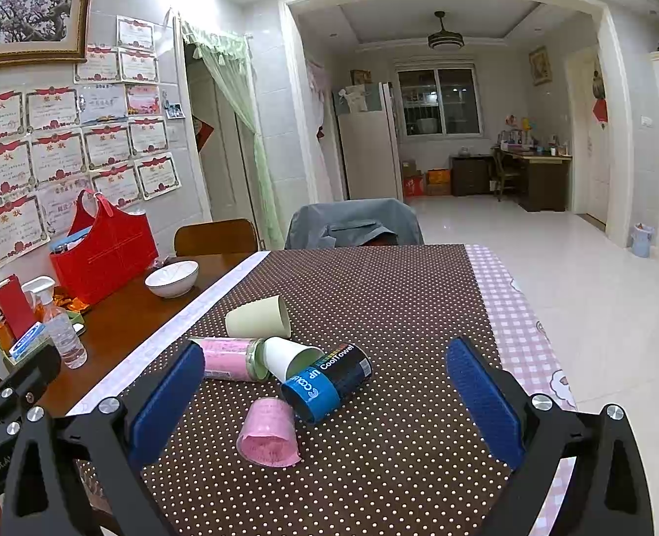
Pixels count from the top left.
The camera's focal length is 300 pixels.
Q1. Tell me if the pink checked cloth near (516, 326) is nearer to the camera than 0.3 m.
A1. no

